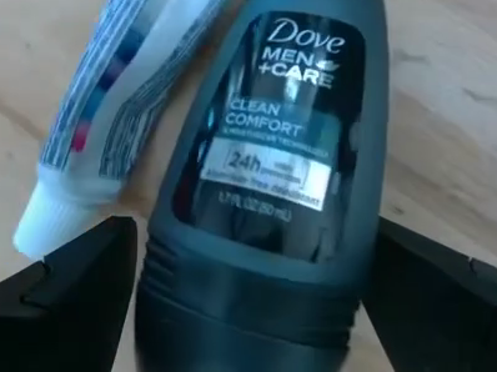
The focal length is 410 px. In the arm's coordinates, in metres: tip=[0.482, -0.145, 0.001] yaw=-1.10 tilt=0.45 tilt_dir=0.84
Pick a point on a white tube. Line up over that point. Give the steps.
White tube: at (137, 73)
Where the gripper would land: (239, 222)
Gap right in the picture ≈ -0.022 m
Gap up in the picture ≈ 0.037 m
Picture right, in the arm's axes = (cos(yaw), sin(yaw)) = (cos(-1.10), sin(-1.10)) = (0.454, -0.891)
Picture up, in the arm's axes = (-sin(yaw), cos(yaw)) = (0.891, 0.454)
Move = gap right × picture right + gap up × picture up = -0.022 × (0.454, -0.891) + 0.037 × (0.891, 0.454) = (0.023, 0.036) m
New position = tip + move = (0.482, -0.145) + (0.023, 0.036) = (0.505, -0.109) m
Length of the move = √(0.023² + 0.036²) = 0.043 m
Lined up before the move (within 0.02 m)? 0.043 ≥ 0.02, so no
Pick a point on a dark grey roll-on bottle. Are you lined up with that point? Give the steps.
Dark grey roll-on bottle: at (280, 147)
Where the gripper would land: (239, 222)
Gap right in the picture ≈ 0.011 m
Gap up in the picture ≈ 0.018 m
Picture right, in the arm's axes = (cos(yaw), sin(yaw)) = (cos(-1.10), sin(-1.10)) = (0.454, -0.891)
Picture up, in the arm's axes = (-sin(yaw), cos(yaw)) = (0.891, 0.454)
Move = gap right × picture right + gap up × picture up = 0.011 × (0.454, -0.891) + 0.018 × (0.891, 0.454) = (0.021, -0.002) m
New position = tip + move = (0.482, -0.145) + (0.021, -0.002) = (0.503, -0.147) m
Length of the move = √(0.021² + (-0.002)²) = 0.021 m
Lined up (within 0.02 m)? 0.021 ≥ 0.02, so no
